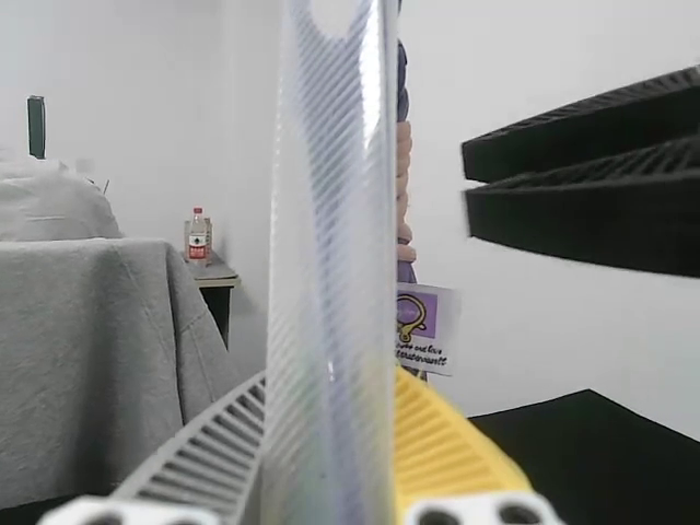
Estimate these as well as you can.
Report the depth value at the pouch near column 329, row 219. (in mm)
127 mm

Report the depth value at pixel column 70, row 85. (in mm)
1941 mm

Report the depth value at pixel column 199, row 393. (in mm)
617 mm

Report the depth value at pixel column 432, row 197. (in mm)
1240 mm

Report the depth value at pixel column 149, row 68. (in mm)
1985 mm

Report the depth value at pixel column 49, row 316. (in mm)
518 mm

